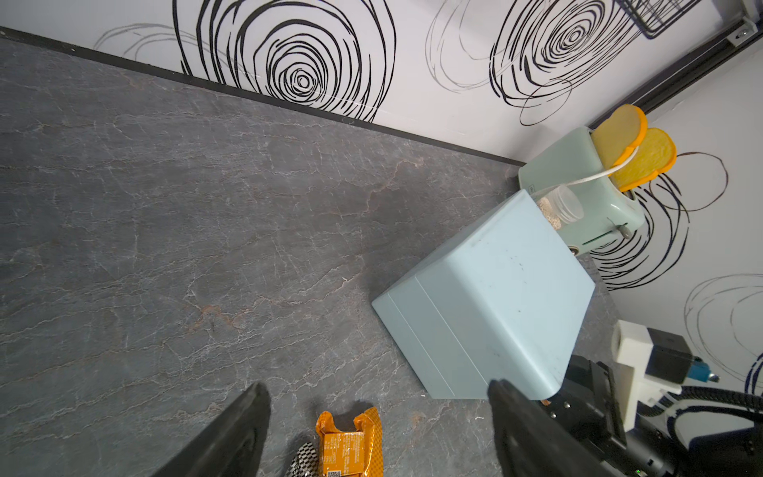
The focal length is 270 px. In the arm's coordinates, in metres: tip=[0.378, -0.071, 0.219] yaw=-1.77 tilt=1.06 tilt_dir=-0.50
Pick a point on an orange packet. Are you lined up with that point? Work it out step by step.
Orange packet: at (348, 444)
Spot straight below the gripper: (276, 398)
Error right in the image ≈ 0.070 m
Error up in the image ≈ -0.036 m
Image right, in the arm's axes = (cos(yaw), sin(yaw)) = (cos(-1.77), sin(-1.77)) = (-0.198, -0.980)
Image up, in the arm's axes = (-sin(yaw), cos(yaw)) = (0.980, -0.198)
Move = error right × image right + error up × image up = 0.070 × (-0.198, -0.980) + (-0.036) × (0.980, -0.198) = (-0.049, -0.061) m
Goal = tip + move = (0.378, -0.071) + (-0.049, -0.061) = (0.329, -0.132) m
Length of the move = √((-0.049)² + (-0.061)²) = 0.078 m
Lined up (within 0.02 m)? 0.078 ≥ 0.02, so no
